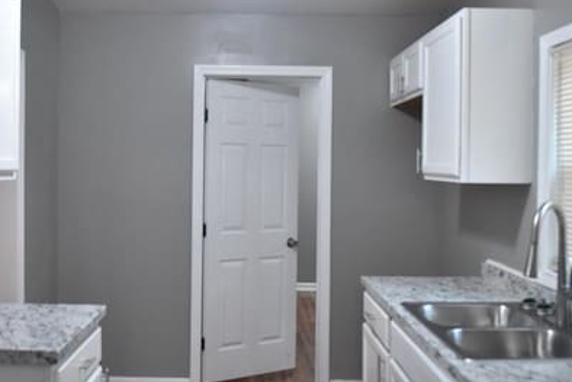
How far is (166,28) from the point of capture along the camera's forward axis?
145 inches

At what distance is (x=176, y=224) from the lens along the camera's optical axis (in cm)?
375

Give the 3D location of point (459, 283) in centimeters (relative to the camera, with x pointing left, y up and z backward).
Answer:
(-86, -47, -303)

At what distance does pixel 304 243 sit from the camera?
6.96 meters

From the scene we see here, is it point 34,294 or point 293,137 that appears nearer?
point 34,294

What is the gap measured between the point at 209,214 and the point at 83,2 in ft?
5.16

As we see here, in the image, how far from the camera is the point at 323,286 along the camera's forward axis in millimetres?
3863

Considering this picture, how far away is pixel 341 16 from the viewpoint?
381cm

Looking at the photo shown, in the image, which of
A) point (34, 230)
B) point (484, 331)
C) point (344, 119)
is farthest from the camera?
point (344, 119)

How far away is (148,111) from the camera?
370cm

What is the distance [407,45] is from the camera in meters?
3.88

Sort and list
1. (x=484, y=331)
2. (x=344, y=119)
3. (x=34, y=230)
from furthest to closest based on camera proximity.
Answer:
(x=344, y=119)
(x=34, y=230)
(x=484, y=331)

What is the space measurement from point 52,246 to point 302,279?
3.88m

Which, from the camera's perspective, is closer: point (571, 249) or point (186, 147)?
point (571, 249)

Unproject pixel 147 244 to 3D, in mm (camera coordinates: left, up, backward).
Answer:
(920, -356, -3730)

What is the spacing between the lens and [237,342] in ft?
13.1

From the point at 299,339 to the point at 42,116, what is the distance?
119 inches

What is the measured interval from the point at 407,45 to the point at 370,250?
4.49ft

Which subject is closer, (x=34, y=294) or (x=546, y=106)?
(x=546, y=106)

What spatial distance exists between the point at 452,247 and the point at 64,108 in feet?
8.65

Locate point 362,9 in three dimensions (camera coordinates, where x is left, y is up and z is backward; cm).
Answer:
(-48, 115, -370)

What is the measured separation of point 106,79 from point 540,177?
2590mm

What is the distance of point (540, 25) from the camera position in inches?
103
